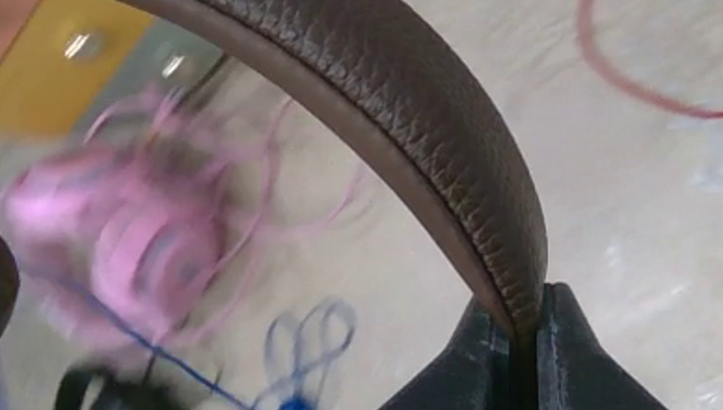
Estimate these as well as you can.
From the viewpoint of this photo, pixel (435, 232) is eleven centimetres away.
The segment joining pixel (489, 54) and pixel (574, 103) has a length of eight centimetres.
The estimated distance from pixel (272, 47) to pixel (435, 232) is three centimetres.
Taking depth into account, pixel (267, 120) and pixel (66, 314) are twenty-six centimetres apart.
